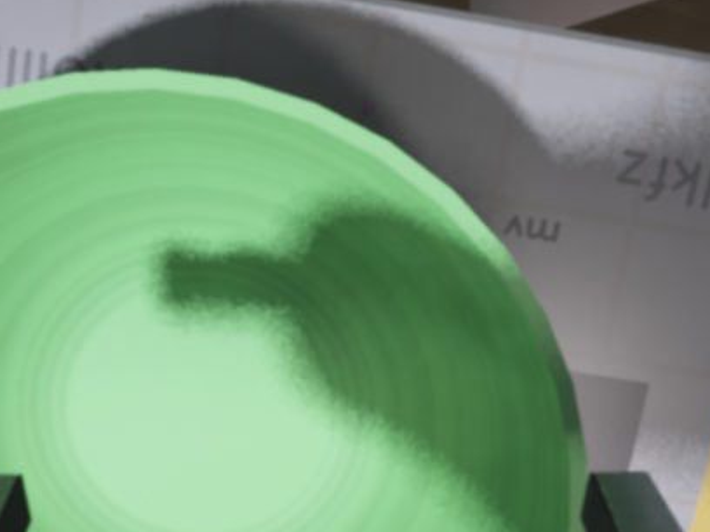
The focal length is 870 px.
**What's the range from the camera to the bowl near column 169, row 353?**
19.8 cm

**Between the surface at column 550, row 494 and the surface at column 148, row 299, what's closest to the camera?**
the surface at column 550, row 494

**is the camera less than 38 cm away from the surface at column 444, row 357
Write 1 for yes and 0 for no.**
1

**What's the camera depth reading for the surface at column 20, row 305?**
18.9 cm

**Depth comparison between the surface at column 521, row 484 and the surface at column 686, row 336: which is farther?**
the surface at column 686, row 336

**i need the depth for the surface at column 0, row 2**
18.9 cm

